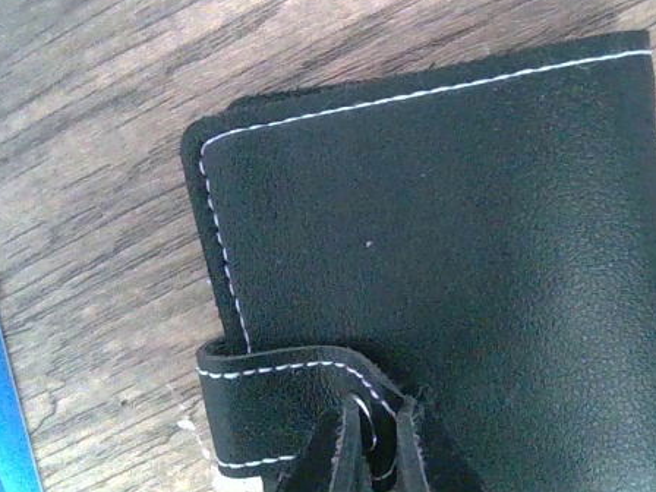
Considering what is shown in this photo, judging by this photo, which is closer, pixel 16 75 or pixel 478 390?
pixel 478 390

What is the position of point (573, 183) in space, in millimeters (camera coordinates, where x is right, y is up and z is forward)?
(36, 9, 81)

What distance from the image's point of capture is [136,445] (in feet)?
0.397

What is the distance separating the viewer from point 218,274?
96 millimetres

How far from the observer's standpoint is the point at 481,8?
0.097 meters

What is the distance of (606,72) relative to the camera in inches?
3.04

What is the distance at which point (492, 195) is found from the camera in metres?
0.084

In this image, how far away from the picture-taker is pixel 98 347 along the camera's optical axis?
118mm

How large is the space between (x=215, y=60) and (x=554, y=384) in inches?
3.17

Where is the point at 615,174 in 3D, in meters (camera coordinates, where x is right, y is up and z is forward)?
(0.042, 0.010, 0.080)

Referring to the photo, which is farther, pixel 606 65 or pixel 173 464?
pixel 173 464

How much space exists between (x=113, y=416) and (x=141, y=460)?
0.011 meters

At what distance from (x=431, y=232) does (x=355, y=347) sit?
22 millimetres

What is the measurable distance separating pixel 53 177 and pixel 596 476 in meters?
0.111

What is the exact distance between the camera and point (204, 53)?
0.105 meters

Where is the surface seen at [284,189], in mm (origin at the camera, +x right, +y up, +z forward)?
(-7, 9, 90)

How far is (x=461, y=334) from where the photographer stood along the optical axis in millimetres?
89

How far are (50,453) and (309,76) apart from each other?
93 mm

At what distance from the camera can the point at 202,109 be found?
0.107 meters

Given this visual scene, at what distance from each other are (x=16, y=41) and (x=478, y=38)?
3.36 inches

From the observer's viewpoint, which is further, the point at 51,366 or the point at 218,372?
the point at 51,366
